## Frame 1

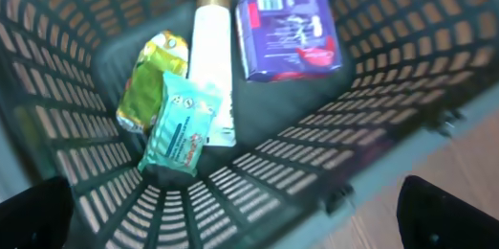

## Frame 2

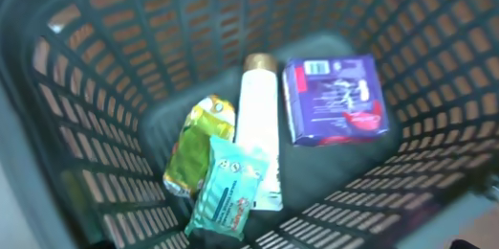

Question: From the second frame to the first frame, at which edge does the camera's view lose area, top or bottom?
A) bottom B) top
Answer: B)

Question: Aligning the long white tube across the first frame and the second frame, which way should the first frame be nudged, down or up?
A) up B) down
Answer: B)

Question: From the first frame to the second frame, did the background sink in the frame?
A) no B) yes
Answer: B)

